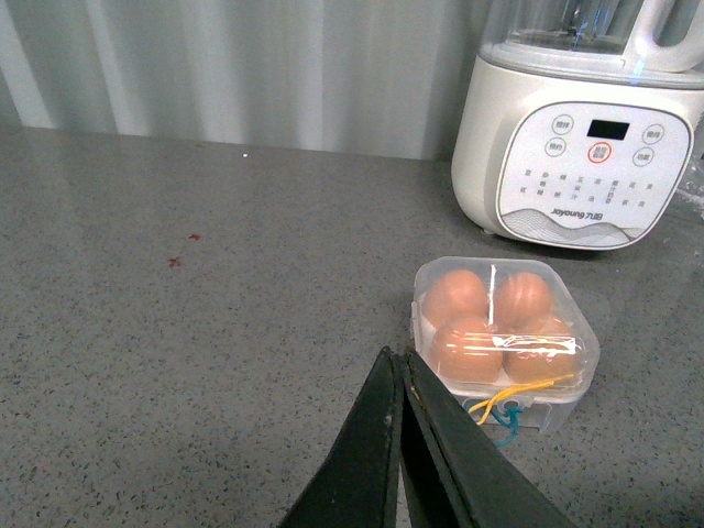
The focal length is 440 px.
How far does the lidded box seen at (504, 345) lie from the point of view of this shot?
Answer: Its depth is about 23.4 cm.
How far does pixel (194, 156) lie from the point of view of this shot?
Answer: Its depth is about 64.6 cm.
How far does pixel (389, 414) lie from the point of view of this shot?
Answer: Its depth is about 7.5 cm.
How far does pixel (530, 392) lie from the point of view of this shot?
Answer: Its depth is about 23.8 cm.
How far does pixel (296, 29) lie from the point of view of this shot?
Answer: Its depth is about 58.8 cm.
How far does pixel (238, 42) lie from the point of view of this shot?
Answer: Its depth is about 60.2 cm.
